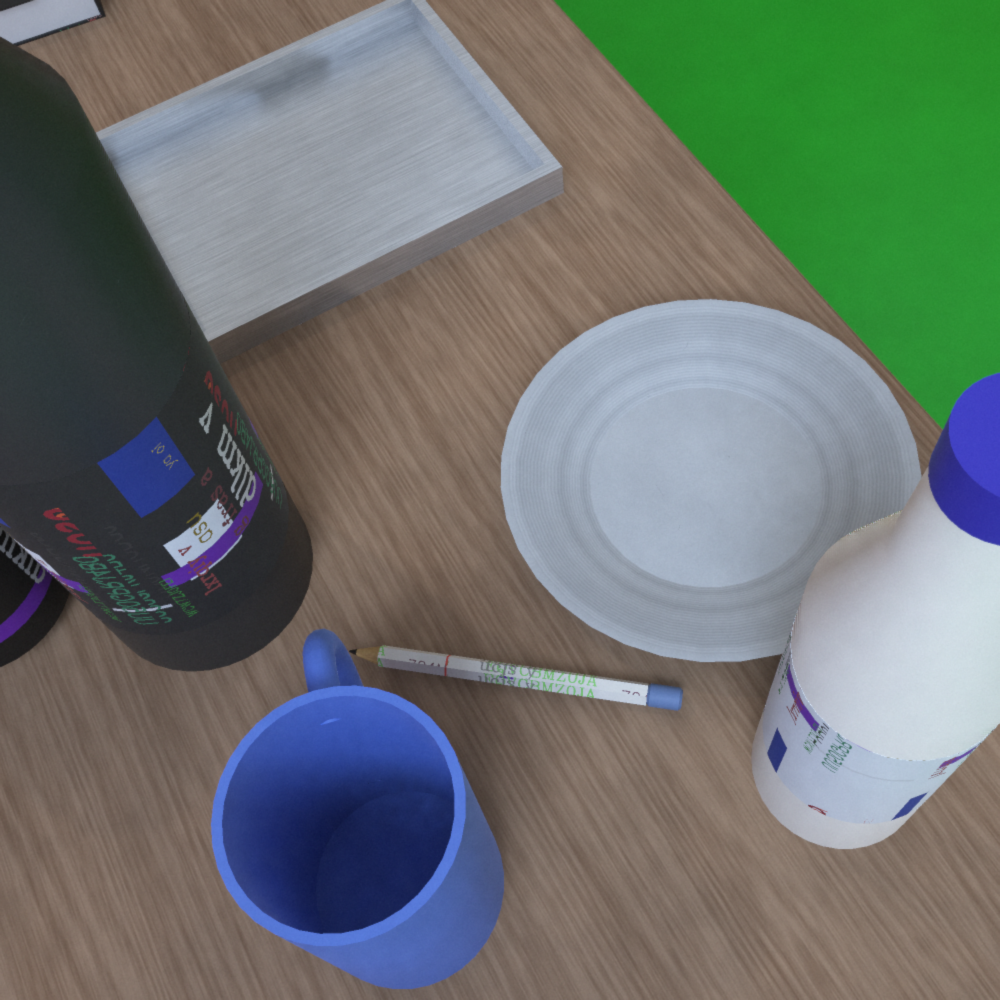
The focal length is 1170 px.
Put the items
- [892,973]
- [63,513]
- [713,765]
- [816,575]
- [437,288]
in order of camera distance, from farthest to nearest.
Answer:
[437,288]
[713,765]
[892,973]
[63,513]
[816,575]

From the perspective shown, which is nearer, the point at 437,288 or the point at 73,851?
the point at 73,851

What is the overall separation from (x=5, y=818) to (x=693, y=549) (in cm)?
28.4

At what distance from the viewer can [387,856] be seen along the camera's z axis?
41.8 centimetres

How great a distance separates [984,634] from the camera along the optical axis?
262mm

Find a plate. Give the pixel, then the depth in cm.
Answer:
(699,473), 47.9 cm

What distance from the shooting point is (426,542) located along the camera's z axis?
0.480 meters

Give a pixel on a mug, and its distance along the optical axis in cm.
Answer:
[358, 831], 42.3 cm

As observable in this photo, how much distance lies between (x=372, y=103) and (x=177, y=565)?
0.311m

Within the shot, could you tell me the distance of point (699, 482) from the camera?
0.477 metres

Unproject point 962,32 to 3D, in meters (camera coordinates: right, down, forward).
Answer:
(0.562, -0.568, 1.416)

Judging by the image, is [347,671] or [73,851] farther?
[73,851]

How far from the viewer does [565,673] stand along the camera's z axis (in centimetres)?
44.0

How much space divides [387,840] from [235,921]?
0.061m

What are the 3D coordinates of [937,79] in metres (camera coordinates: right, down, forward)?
(0.520, -0.499, 1.384)

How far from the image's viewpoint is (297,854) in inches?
15.42

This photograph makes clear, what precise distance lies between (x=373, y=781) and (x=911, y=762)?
0.613ft

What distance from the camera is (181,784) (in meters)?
0.442

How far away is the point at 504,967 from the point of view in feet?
1.315
